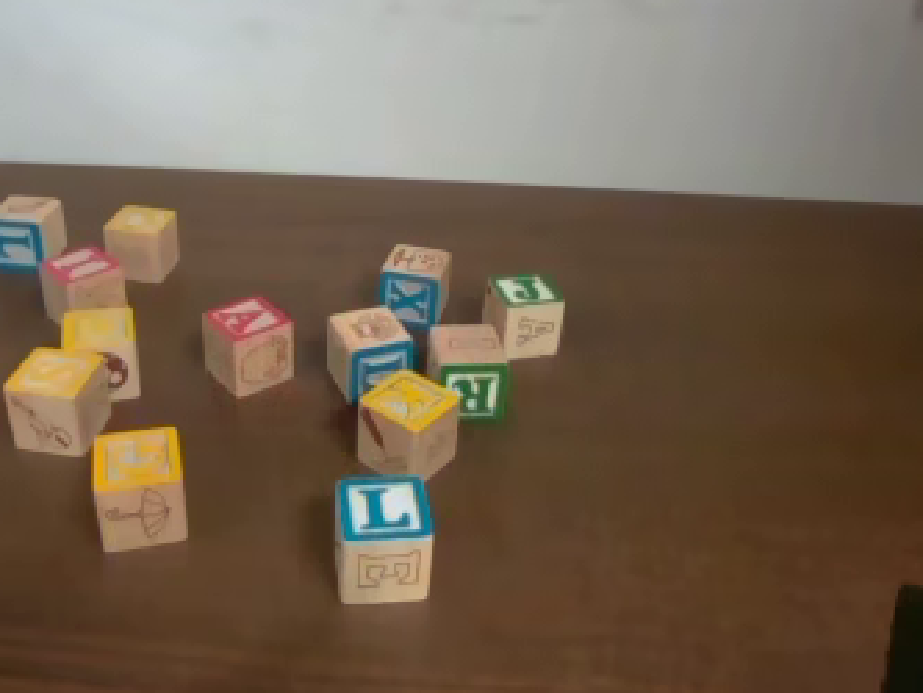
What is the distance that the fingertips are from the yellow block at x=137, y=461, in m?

0.247 m.

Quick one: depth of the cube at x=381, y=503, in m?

0.310 m.

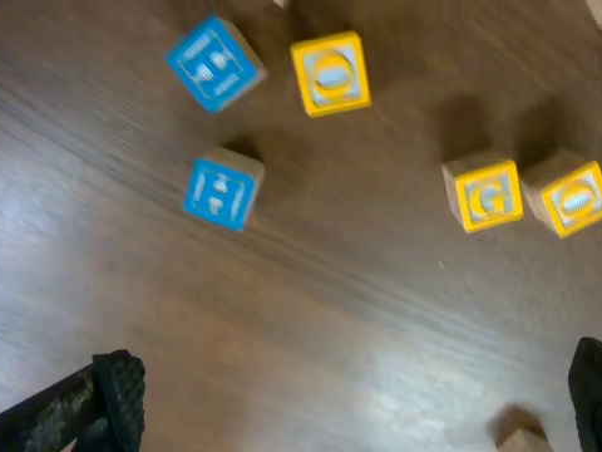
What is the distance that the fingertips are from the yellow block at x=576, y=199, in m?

0.168 m.

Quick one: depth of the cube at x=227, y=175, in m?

0.199 m.

